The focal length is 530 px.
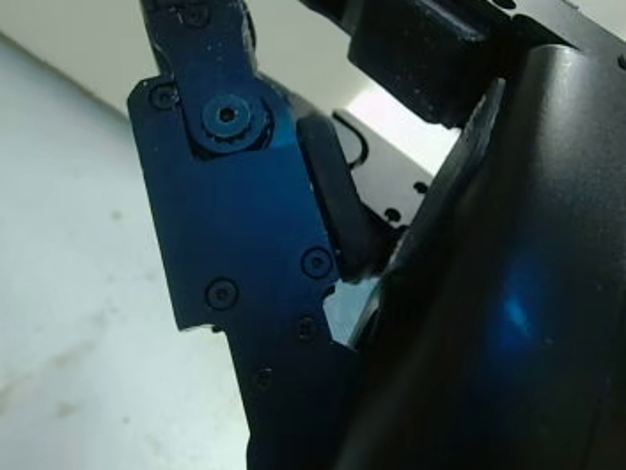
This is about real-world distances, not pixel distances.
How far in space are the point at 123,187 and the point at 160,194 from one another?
0.177 meters

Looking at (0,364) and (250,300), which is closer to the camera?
(250,300)

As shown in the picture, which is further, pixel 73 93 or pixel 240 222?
pixel 73 93

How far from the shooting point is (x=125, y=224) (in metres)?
0.229

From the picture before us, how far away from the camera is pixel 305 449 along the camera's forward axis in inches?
2.83

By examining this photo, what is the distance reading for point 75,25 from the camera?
24.8cm

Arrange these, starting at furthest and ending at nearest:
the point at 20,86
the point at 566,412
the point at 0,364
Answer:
the point at 20,86 → the point at 0,364 → the point at 566,412

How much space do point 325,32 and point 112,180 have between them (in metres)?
0.115

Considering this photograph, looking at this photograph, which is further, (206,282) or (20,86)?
(20,86)

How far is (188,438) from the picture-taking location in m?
0.193

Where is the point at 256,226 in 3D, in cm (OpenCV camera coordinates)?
(-0.8, -0.1, 7.5)

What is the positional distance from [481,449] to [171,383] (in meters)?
0.168

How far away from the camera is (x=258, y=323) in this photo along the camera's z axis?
0.074 meters

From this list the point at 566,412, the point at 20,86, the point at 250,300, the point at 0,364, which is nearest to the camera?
the point at 566,412

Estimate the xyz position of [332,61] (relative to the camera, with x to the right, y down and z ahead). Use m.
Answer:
(0.009, -0.083, 0.248)

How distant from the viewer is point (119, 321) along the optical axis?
0.669 ft

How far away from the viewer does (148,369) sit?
200 millimetres

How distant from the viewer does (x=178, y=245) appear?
0.245 ft

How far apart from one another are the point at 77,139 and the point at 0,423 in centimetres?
12.2

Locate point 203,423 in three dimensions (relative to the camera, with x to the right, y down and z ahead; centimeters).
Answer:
(-3.8, 6.5, 20.0)

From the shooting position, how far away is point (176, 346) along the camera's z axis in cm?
21.1

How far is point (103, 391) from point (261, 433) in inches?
5.17

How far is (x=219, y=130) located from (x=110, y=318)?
0.484ft
